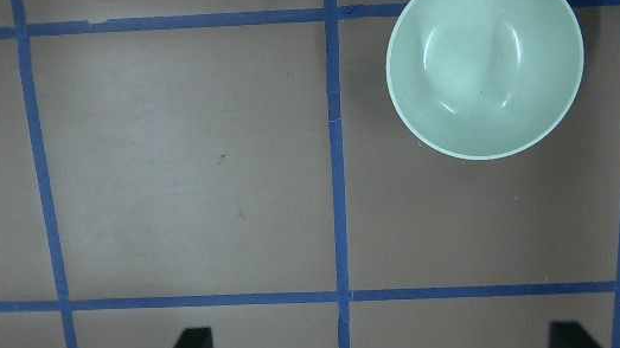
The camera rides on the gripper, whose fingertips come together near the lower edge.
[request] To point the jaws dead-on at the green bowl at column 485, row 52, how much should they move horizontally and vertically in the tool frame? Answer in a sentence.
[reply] Shift 10.1 cm to the right and 9.7 cm up.
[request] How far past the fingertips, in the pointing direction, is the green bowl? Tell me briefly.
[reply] 27.8 cm along the approach axis.
